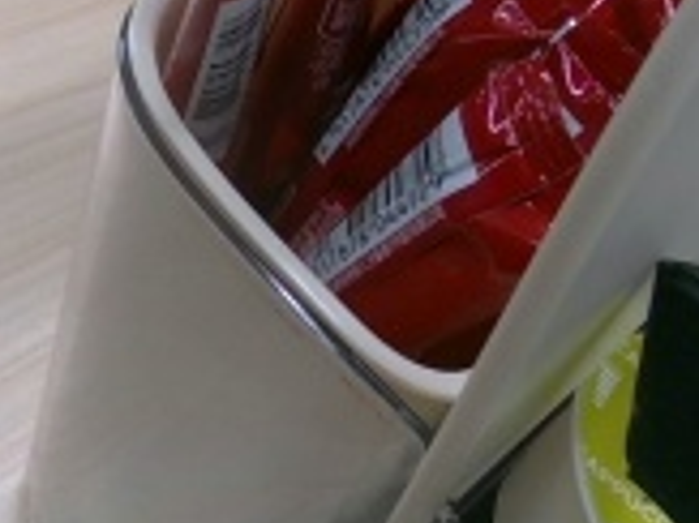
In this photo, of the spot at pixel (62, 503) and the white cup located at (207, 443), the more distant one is the spot at pixel (62, 503).
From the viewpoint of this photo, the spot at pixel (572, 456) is 0.130 meters away.
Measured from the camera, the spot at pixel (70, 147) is 0.290 meters away.
